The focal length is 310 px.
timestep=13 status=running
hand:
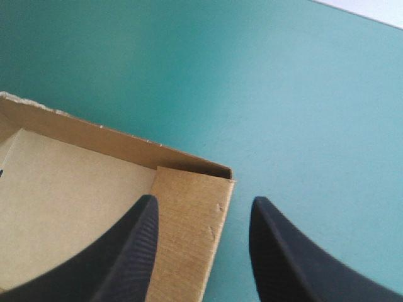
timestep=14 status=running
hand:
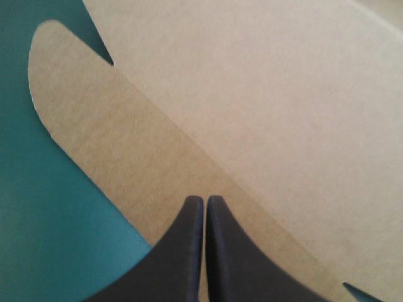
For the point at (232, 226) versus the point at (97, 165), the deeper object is the point at (97, 165).
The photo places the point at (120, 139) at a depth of 30.0 centimetres.
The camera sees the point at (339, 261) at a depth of 26.1 centimetres.
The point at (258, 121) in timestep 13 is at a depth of 38.3 centimetres.
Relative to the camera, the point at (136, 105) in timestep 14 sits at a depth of 31.1 centimetres.
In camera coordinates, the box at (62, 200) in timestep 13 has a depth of 36.1 centimetres.
